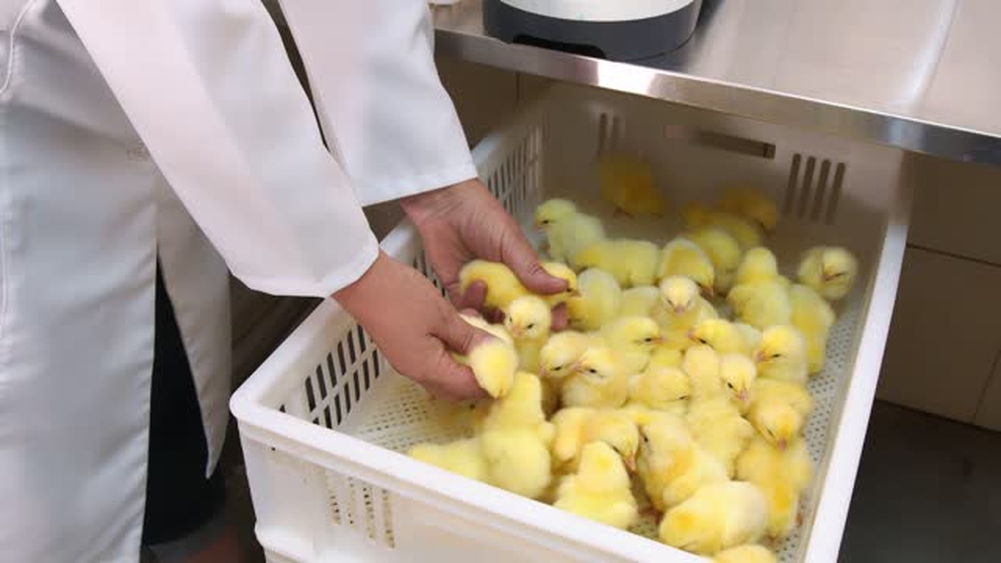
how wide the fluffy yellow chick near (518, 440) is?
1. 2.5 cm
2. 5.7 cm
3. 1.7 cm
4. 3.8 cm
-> 2.
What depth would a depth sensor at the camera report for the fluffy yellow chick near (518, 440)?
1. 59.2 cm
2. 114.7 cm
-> 2.
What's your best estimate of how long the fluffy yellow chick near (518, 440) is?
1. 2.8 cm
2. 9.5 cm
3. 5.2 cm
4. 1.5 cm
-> 2.
